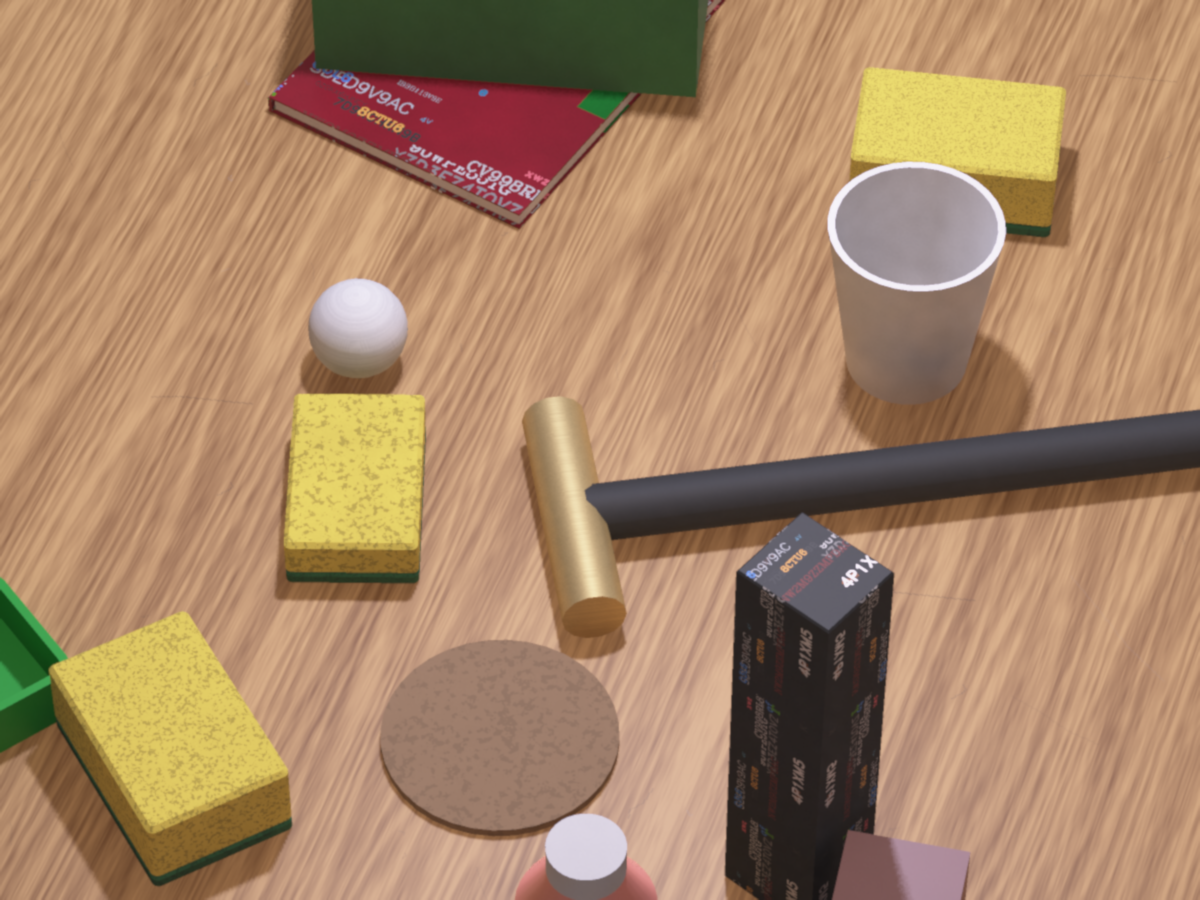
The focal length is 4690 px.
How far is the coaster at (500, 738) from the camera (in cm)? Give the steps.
True span: about 9.6 cm
Opposite edges: (381, 738), (619, 738)
Span in the image = 619 - 381 = 238 px
Distance = focal length * true span / span in the image = 4690 * 9.6 / 238 = 189.2 cm
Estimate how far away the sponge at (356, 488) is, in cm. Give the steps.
True span: about 5.6 cm
Opposite edges: (288, 485), (422, 491)
Span in the image = sqrt((422 - 288)^2 + (491 - 485)^2) = 134 px
Distance = focal length * true span / span in the image = 4690 * 5.6 / 134 = 196.0 cm
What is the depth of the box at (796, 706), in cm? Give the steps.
True span: about 5.7 cm
Opposite edges: (731, 702), (883, 713)
Span in the image = sqrt((883 - 731)^2 + (713 - 702)^2) = 152 px
Distance = focal length * true span / span in the image = 4690 * 5.7 / 152 = 175.9 cm
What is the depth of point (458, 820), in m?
1.866
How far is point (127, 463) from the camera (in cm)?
199.3
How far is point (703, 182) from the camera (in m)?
2.102
